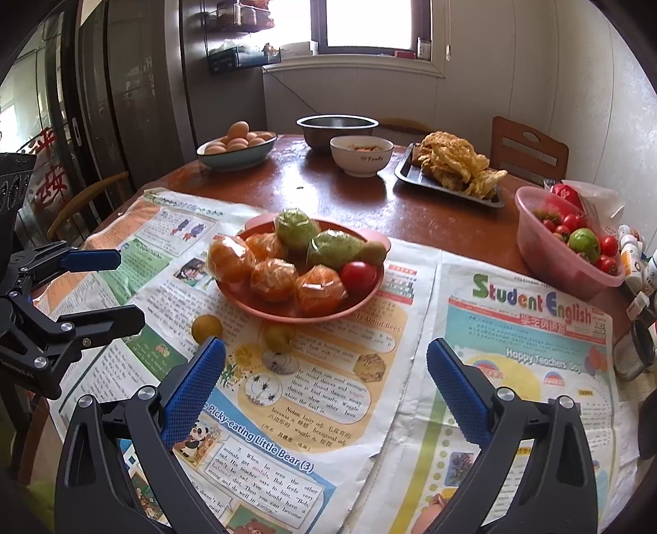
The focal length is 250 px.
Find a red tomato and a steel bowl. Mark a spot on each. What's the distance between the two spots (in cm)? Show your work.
Red tomato: pixel (357, 275), depth ≈ 20.2 cm
Steel bowl: pixel (320, 128), depth ≈ 46.0 cm
Difference in the image plane ≈ 29.8 cm
Depth difference = 46.0 - 20.2 = 25.8 cm
Straight-line distance = √(difference in the image plane² + depth difference²) = √(29.8² + 25.8²) = 39.4 cm
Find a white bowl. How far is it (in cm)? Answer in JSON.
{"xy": [359, 164], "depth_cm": 39.1}
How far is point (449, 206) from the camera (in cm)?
35.7
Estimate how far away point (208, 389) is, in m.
0.090
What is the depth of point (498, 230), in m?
0.313
